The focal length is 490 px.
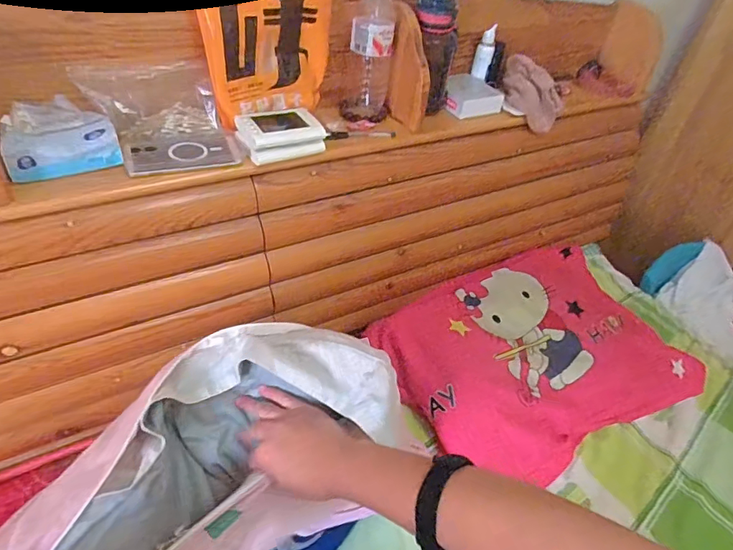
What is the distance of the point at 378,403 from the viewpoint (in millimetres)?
496

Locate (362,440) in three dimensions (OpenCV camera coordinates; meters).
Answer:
(-0.004, 0.163, 0.480)

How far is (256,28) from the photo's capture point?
2.259ft

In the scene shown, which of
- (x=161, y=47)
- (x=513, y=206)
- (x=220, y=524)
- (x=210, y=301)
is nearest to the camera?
(x=220, y=524)

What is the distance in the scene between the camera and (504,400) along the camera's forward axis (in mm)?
842

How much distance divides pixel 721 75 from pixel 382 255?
90.6 cm

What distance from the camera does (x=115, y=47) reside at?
64.9cm

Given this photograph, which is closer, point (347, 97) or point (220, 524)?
point (220, 524)

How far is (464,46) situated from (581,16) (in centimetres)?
27.3

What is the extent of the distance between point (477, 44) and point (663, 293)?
78.9 centimetres

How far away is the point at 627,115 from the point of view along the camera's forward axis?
3.464ft

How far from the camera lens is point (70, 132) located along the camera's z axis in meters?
0.638

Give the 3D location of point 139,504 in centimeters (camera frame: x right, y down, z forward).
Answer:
(-22.6, 22.9, 48.5)

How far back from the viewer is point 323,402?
522 mm

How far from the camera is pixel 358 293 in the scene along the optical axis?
93.8 cm

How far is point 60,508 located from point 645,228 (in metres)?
1.582

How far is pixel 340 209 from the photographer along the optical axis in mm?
833

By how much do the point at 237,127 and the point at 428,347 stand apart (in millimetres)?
488

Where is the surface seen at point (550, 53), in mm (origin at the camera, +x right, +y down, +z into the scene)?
(413, -497, 1101)

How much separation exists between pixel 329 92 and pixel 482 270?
18.57 inches

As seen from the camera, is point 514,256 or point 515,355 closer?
point 515,355

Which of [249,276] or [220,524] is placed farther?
[249,276]

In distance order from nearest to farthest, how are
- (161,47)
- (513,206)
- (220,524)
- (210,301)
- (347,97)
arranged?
(220,524) → (161,47) → (210,301) → (347,97) → (513,206)
